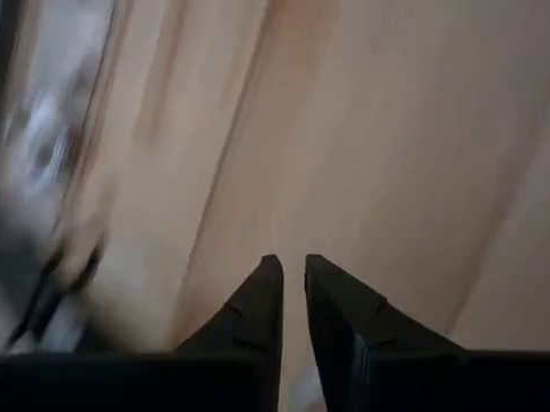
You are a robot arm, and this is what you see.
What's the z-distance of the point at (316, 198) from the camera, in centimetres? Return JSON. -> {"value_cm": 17.1}
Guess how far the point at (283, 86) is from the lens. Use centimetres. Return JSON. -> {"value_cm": 18.4}
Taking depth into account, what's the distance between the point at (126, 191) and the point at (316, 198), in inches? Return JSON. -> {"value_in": 6.0}
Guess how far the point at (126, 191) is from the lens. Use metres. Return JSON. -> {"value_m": 0.259}
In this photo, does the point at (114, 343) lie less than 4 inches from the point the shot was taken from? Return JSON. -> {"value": false}
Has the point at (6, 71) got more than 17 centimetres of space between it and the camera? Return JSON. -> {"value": true}
